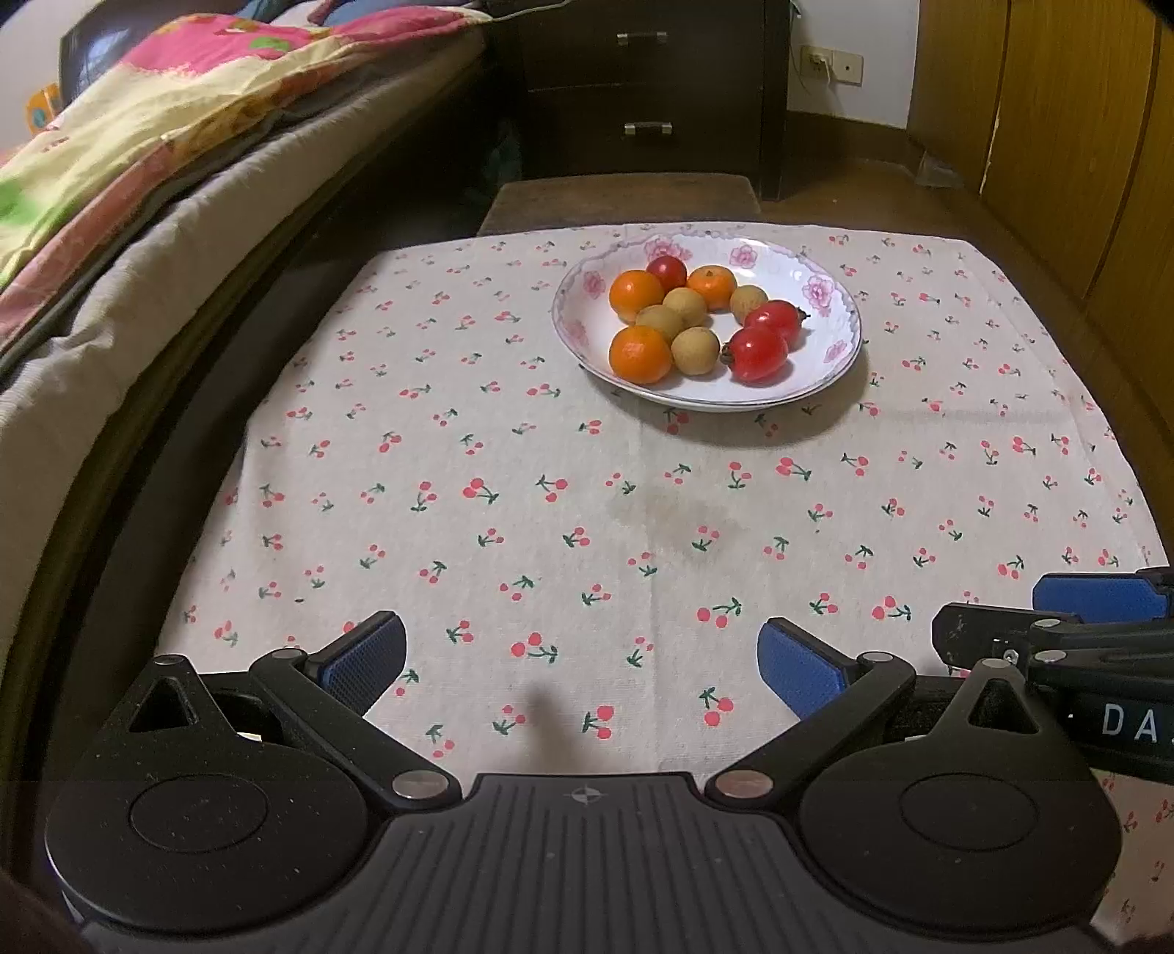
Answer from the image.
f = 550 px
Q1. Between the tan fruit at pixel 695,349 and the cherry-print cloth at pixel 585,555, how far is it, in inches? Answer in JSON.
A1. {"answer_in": 5.1}

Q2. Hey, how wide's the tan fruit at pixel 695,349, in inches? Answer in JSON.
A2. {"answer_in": 1.1}

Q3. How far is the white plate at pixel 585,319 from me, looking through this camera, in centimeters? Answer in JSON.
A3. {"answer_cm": 33.1}

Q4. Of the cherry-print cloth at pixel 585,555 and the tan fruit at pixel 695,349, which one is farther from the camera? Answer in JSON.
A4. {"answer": "tan fruit"}

